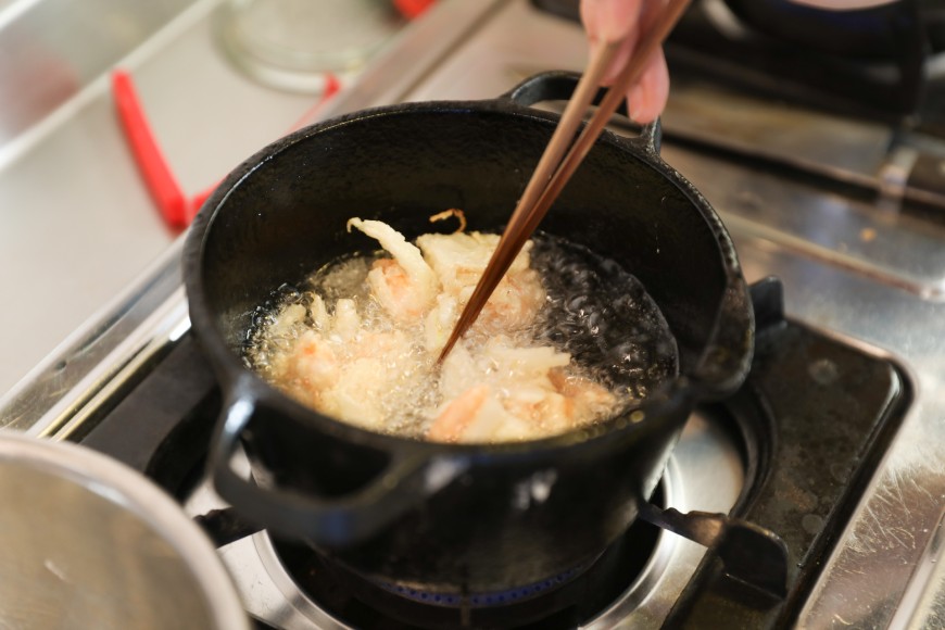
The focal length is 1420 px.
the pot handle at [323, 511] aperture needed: 2.8 inches
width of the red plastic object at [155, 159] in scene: 3.6 inches
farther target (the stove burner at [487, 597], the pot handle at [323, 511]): the stove burner
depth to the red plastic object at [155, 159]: 30.7 inches
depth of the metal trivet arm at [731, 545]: 21.8 inches
